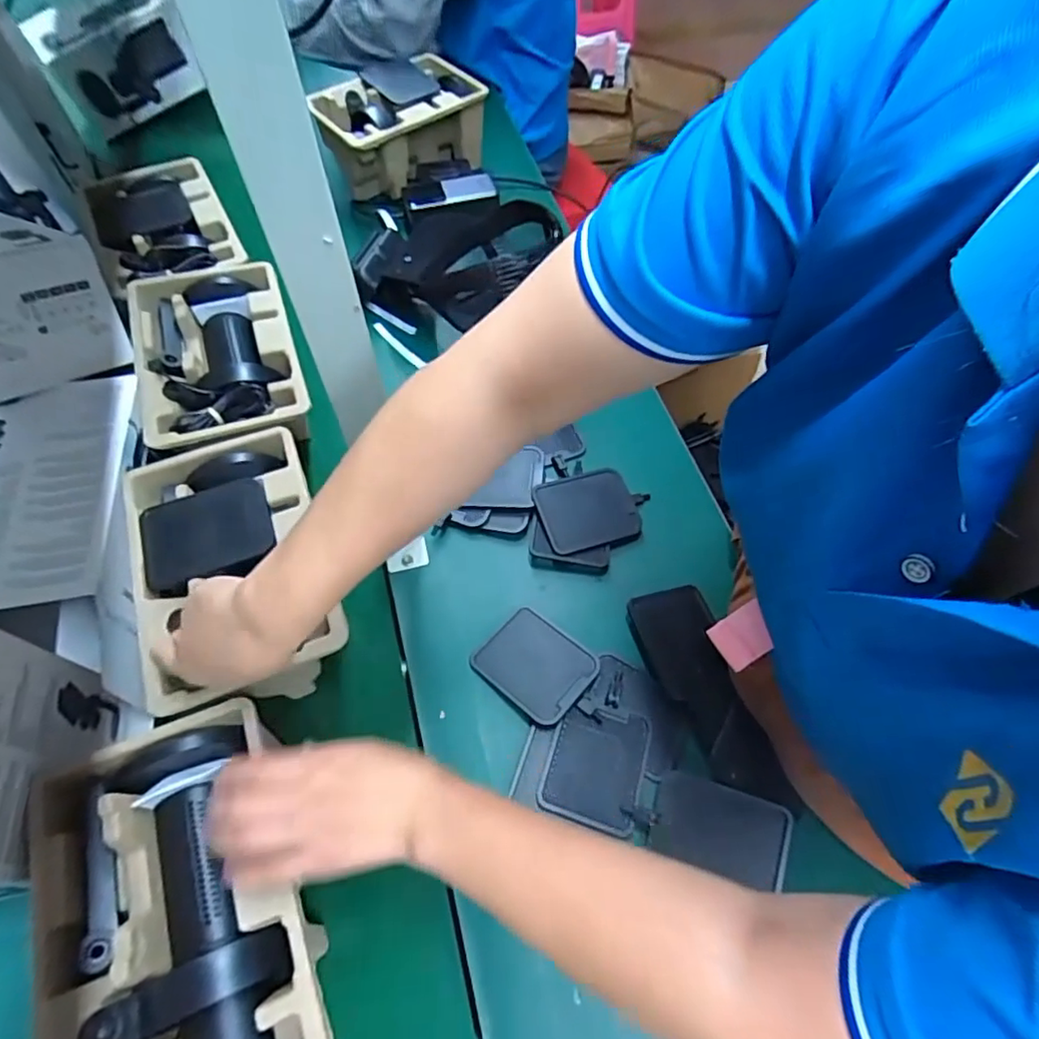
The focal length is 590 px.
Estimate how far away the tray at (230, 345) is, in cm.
60.4
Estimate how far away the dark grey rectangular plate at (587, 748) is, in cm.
50.1
